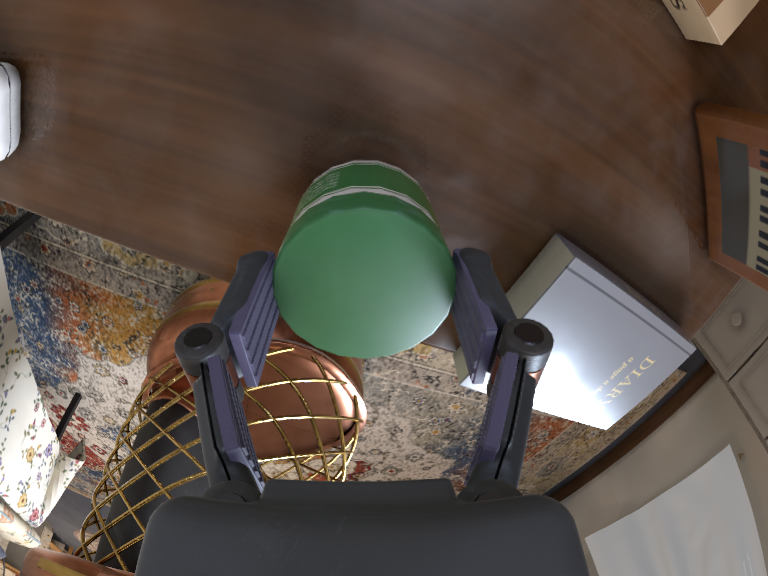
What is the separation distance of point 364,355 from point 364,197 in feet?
0.21

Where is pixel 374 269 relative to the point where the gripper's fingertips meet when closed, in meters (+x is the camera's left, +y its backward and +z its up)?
(-0.004, 0.006, 0.008)

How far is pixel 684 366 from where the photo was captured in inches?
46.90

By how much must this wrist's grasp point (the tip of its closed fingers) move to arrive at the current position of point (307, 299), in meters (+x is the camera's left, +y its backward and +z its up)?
(0.020, 0.000, -0.002)

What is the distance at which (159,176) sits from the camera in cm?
18.1

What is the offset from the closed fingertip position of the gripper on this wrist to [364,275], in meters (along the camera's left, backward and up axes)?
(0.000, 0.005, 0.006)

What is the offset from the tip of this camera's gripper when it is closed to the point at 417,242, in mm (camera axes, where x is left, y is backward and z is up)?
(-18, 11, 17)

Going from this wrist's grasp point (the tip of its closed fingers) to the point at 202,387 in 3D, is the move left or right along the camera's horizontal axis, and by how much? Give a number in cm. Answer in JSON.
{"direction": "left", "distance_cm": 4.0}

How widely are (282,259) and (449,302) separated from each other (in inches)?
2.39

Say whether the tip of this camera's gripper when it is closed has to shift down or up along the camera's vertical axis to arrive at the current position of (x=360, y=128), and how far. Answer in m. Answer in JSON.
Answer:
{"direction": "up", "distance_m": 0.078}

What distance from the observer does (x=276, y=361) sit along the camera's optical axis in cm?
76.1

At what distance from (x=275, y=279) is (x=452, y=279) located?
0.06 metres

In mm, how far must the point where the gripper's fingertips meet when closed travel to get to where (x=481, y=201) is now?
98

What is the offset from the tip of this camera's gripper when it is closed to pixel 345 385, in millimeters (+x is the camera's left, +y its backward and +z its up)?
(74, -659, -202)

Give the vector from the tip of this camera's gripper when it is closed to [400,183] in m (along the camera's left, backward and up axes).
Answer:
(-0.013, -0.009, 0.042)

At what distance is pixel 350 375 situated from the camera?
84.0 centimetres

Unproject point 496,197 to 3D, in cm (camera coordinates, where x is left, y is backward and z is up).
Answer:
(-6.0, -19.8, 4.8)

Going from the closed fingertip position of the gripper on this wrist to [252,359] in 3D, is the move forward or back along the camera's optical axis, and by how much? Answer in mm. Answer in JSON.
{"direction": "back", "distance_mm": 25}

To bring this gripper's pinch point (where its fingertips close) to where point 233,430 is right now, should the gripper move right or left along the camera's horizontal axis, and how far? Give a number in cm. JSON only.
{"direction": "left", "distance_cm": 2.5}

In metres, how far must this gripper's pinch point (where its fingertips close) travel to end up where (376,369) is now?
0.96
